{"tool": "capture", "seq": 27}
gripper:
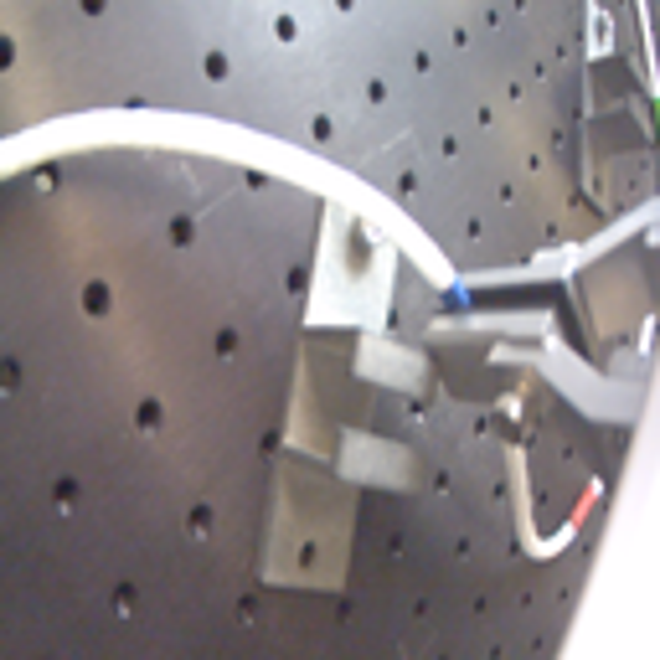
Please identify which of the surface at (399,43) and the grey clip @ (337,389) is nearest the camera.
The grey clip @ (337,389).
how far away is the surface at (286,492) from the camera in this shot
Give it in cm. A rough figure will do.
Approx. 14 cm.
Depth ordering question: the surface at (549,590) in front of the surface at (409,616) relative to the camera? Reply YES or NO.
NO.
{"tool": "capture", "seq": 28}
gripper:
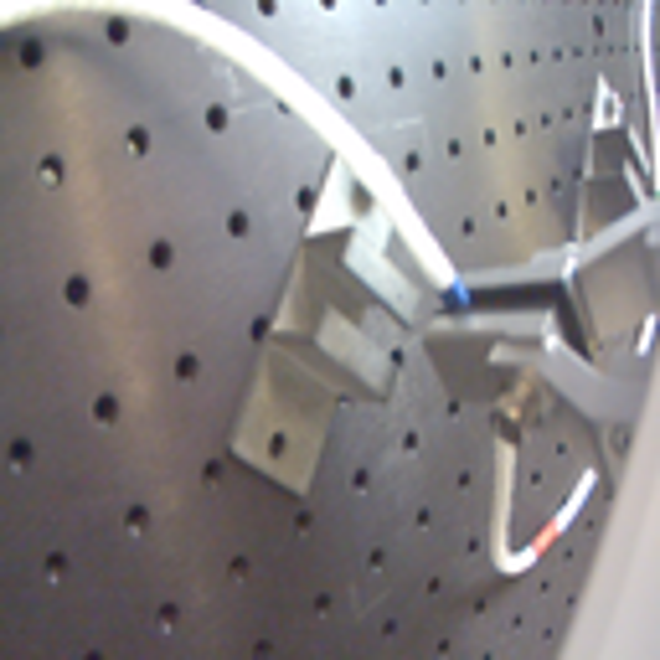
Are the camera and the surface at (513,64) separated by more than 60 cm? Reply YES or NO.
NO.
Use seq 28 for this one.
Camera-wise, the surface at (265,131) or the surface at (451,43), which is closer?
The surface at (265,131).
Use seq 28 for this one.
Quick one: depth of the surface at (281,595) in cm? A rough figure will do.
Approx. 17 cm.
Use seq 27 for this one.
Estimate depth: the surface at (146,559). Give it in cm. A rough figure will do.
Approx. 12 cm.
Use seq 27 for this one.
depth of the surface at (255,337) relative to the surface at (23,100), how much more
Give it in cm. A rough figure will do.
Approx. 4 cm.
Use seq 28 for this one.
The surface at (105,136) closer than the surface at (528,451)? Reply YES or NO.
YES.
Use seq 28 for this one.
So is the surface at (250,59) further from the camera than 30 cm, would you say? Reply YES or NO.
NO.
